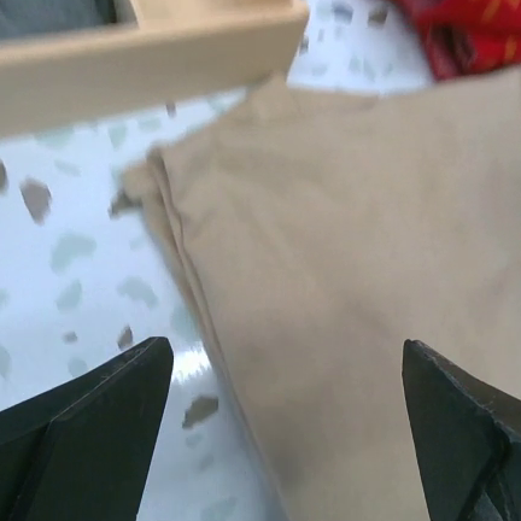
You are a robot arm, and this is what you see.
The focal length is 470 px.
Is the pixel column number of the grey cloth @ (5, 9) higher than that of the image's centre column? no
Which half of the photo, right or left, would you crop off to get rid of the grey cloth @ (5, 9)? left
